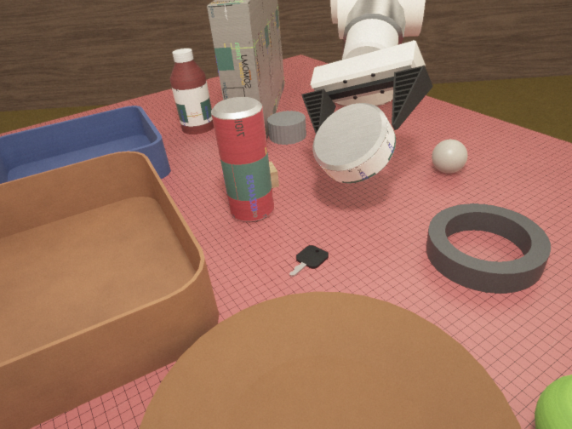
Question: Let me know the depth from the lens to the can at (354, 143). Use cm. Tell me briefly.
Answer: Maybe 43.2 cm.

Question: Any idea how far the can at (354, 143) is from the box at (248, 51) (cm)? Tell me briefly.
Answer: Looks like 23.7 cm.

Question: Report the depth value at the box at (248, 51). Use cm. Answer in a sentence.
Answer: I'd estimate 57.3 cm.

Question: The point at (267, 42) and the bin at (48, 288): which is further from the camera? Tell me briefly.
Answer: The point at (267, 42), I'd say.

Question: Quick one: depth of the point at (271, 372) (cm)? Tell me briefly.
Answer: 32.5 cm, roughly.

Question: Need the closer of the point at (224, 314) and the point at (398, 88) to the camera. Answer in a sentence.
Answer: The point at (224, 314) is closer to the camera.

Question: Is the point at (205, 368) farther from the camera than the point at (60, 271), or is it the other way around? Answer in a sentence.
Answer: The point at (60, 271) is deeper.

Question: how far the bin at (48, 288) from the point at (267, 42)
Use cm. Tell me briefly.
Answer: Around 48.0 cm, point to point.

